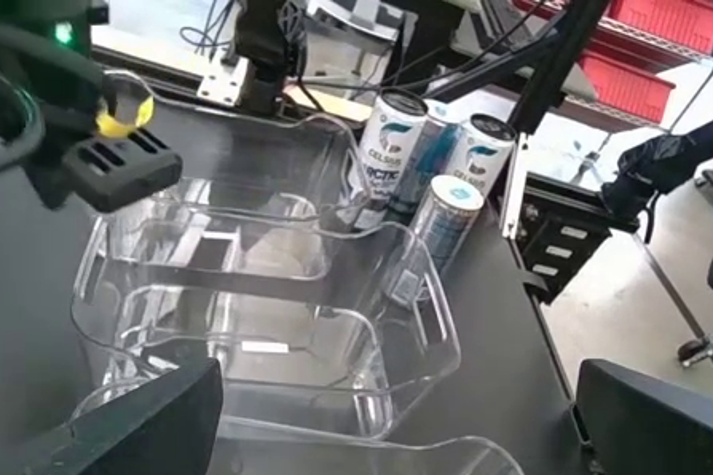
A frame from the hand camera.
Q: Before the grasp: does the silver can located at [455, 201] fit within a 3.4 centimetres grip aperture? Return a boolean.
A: False
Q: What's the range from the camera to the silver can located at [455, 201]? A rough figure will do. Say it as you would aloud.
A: Forty-seven centimetres.
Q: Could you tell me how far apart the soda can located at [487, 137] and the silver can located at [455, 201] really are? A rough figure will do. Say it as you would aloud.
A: Twelve centimetres.
